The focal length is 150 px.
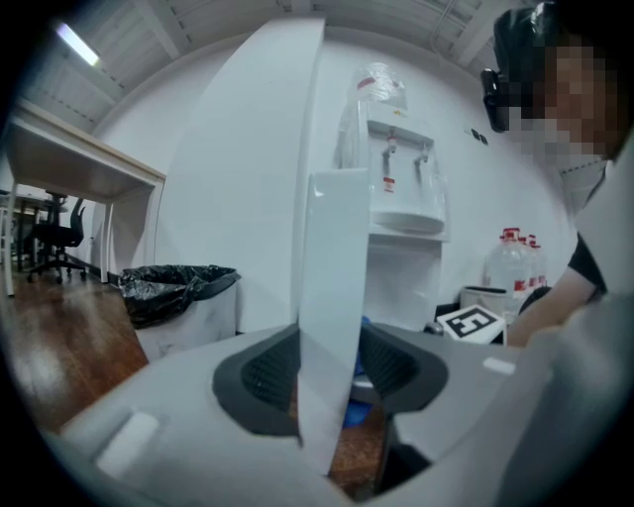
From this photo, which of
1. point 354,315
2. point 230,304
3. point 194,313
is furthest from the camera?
point 230,304

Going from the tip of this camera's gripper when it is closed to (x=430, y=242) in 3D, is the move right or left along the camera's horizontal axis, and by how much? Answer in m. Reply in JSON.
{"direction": "right", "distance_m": 0.315}

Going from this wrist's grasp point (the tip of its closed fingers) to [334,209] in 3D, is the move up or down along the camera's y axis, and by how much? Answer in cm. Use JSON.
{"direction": "up", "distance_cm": 7.9}

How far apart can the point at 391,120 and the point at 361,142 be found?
0.152 metres

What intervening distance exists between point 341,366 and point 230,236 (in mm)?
404

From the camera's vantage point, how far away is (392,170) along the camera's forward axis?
1.246 ft

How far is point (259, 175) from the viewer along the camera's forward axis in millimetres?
379

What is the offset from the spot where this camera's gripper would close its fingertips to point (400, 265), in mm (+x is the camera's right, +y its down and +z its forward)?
(237, -9, 327)

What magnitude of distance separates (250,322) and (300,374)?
35.4cm

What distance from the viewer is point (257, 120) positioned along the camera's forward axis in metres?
0.381

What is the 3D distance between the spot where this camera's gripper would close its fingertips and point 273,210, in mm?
345

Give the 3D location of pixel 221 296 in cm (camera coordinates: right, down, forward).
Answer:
(-20.5, 9.1, 26.3)

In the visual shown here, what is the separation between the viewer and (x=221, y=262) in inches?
14.28

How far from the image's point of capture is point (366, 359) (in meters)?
0.080

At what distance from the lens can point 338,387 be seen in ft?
0.270

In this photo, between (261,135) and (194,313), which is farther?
(261,135)

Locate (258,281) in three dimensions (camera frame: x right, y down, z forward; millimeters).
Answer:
(-170, 79, 372)

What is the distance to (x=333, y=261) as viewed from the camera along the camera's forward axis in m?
0.087

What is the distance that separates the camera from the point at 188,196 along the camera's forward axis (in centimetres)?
36.3

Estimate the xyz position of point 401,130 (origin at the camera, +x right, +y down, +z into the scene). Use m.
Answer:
(0.244, -0.376, 0.354)

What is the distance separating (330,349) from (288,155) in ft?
1.528

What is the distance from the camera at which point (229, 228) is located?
368 mm

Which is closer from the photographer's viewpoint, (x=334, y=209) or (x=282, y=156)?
(x=334, y=209)

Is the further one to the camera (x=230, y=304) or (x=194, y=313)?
(x=230, y=304)

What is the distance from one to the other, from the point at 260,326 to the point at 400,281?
45.4 centimetres

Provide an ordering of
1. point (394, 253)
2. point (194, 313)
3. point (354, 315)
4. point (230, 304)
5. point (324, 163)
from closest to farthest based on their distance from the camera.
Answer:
point (354, 315) → point (194, 313) → point (230, 304) → point (394, 253) → point (324, 163)

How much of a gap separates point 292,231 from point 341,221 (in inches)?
12.37
